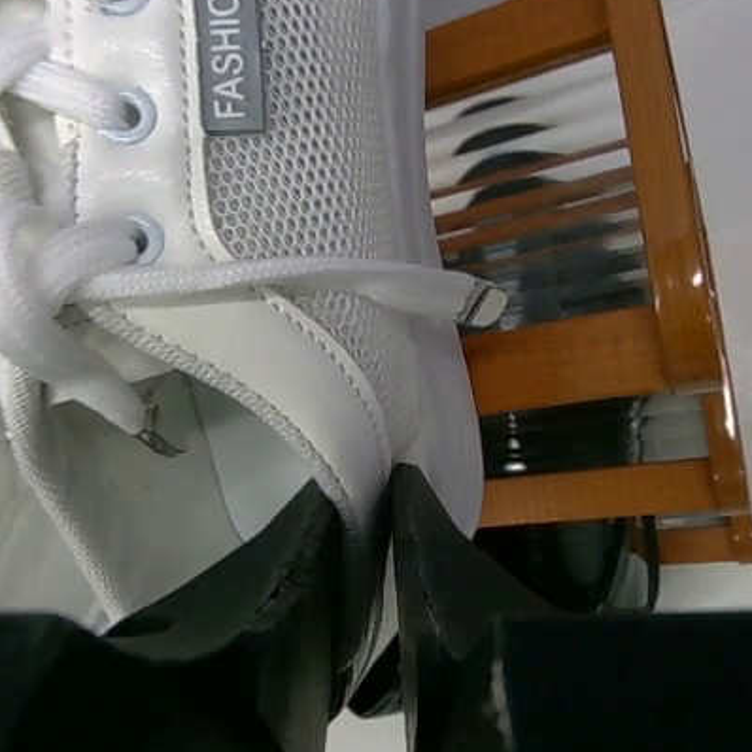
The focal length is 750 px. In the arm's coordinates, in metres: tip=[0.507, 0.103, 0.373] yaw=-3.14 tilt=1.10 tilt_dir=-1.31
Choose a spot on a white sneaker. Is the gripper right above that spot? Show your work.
White sneaker: at (140, 135)
Where the gripper would land: (582, 495)
Error right in the picture: about -0.021 m
Error up in the picture: about 0.059 m
Picture right, in the arm's axes = (cos(yaw), sin(yaw)) = (cos(-3.14), sin(-3.14)) = (-1.000, -0.002)
Picture up, in the arm's axes = (-sin(yaw), cos(yaw)) = (0.002, -1.000)
Move = error right * picture right + error up * picture up = -0.021 * (-1.000, -0.002) + 0.059 * (0.002, -1.000) = (0.021, -0.059) m
Target = tip + move = (0.507, 0.103) + (0.021, -0.059) = (0.528, 0.044) m
Length of the move = sqrt(0.021^2 + (-0.059)^2) = 0.063 m
Lined up (within 0.02 m)? 0.063 >= 0.02, so no
